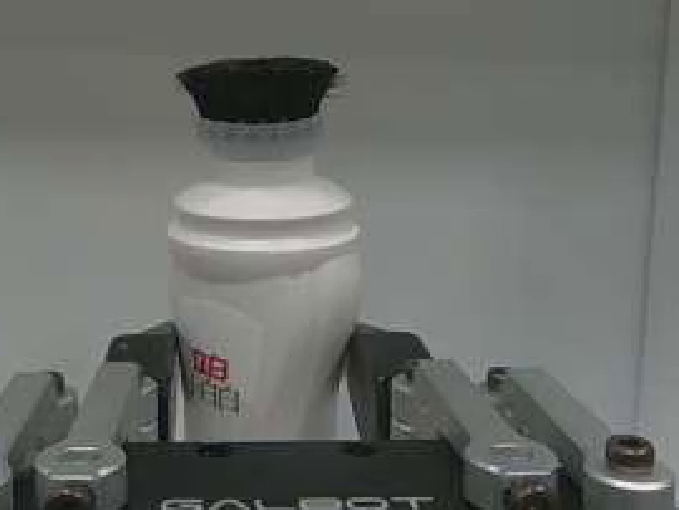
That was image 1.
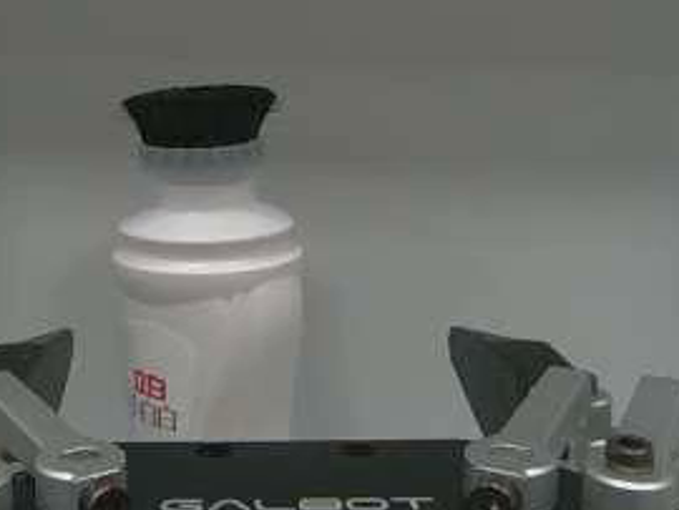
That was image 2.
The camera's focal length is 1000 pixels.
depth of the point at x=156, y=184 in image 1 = 12.9 in
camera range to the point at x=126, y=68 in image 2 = 10.5 in
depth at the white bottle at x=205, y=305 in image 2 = 7.7 in
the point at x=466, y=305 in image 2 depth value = 11.3 in
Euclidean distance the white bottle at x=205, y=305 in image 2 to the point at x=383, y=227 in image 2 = 3.8 in
